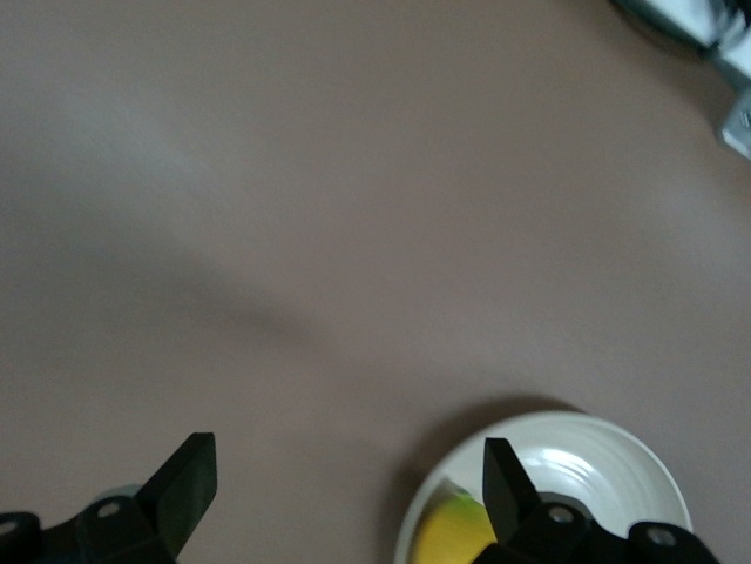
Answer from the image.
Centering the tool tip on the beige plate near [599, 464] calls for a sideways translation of 14 centimeters to the right.
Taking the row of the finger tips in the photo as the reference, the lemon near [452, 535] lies below it.
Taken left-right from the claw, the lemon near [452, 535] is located 5 centimeters to the right.
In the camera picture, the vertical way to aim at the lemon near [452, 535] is down.
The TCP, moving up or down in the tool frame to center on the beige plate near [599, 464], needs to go 5 centimeters down.
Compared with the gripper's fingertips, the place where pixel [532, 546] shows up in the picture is lower.
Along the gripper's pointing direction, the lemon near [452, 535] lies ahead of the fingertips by 8 centimeters.
